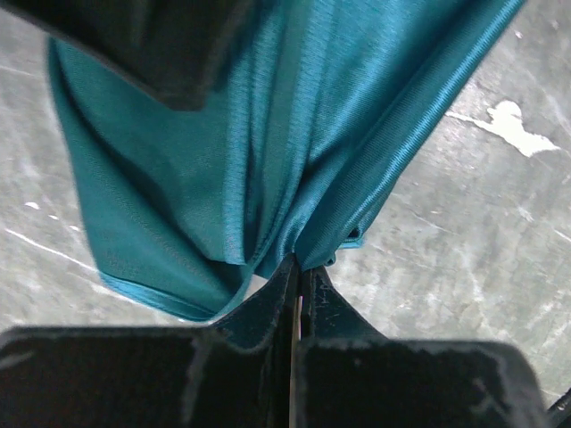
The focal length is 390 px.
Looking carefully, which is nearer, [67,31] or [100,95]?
[67,31]

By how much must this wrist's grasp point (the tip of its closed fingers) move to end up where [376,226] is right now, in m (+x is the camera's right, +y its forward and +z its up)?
(0.036, 0.032, 0.013)

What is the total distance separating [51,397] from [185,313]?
17.3 cm

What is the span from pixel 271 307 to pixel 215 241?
0.290ft

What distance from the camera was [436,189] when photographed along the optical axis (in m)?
0.167

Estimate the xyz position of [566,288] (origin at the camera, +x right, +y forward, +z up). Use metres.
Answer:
(0.146, 0.186, -0.039)

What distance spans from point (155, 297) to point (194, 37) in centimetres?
13.0

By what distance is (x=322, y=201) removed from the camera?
15.4 centimetres

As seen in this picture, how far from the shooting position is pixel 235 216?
167mm

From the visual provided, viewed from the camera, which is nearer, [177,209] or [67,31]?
[67,31]

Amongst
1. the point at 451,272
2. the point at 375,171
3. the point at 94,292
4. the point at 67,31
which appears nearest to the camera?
the point at 67,31

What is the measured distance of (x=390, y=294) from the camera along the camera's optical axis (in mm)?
202

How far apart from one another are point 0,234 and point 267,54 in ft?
0.559

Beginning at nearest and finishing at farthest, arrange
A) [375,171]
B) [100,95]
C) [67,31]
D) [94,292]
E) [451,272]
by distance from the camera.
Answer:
[67,31] → [375,171] → [100,95] → [451,272] → [94,292]

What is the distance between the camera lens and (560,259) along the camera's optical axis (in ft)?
0.583

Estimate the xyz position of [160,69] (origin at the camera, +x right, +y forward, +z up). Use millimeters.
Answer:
(-37, 118, 43)

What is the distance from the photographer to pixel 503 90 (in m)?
0.142

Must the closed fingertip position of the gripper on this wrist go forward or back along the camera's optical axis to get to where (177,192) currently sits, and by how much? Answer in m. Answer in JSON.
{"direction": "forward", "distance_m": 0.022}

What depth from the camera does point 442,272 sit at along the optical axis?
0.190m

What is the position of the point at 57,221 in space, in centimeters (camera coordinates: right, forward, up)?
(-11.3, 20.2, -0.4)

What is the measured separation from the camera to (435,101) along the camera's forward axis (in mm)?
131

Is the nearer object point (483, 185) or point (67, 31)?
point (67, 31)

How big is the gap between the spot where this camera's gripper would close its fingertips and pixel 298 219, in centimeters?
2.0

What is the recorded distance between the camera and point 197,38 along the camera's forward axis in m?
0.113

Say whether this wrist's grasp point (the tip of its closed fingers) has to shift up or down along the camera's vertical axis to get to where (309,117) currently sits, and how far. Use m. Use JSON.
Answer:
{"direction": "up", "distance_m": 0.056}

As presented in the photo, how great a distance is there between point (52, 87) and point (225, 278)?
105 mm

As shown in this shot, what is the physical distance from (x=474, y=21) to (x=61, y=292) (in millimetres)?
243
